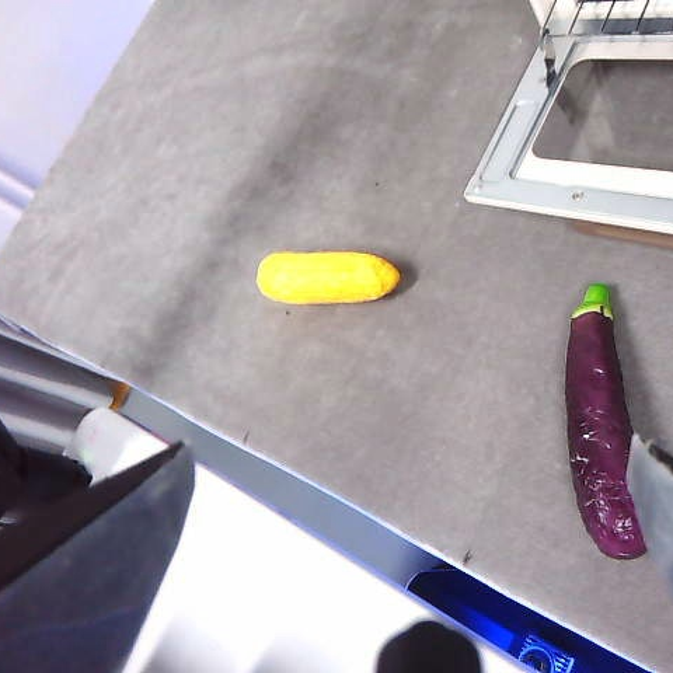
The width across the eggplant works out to 3.5 cm.
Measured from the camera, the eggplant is 35.2 cm away.
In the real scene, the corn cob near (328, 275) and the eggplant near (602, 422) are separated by 24.0 cm, point to point.
